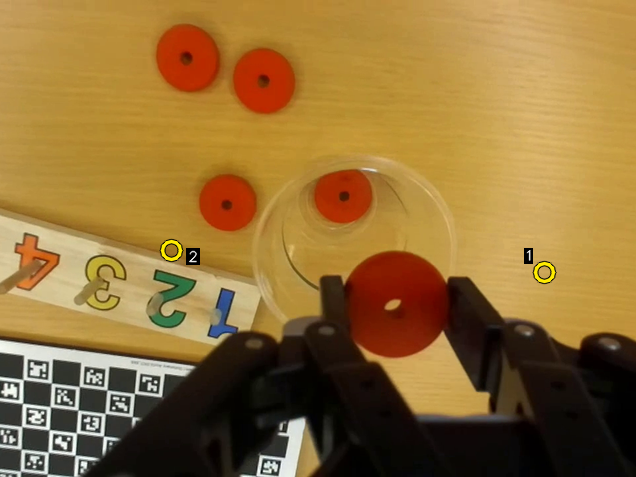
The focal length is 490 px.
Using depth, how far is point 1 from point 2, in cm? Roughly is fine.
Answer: 26 cm.
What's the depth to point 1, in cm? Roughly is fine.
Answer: 35 cm.
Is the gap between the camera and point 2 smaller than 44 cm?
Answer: Yes.
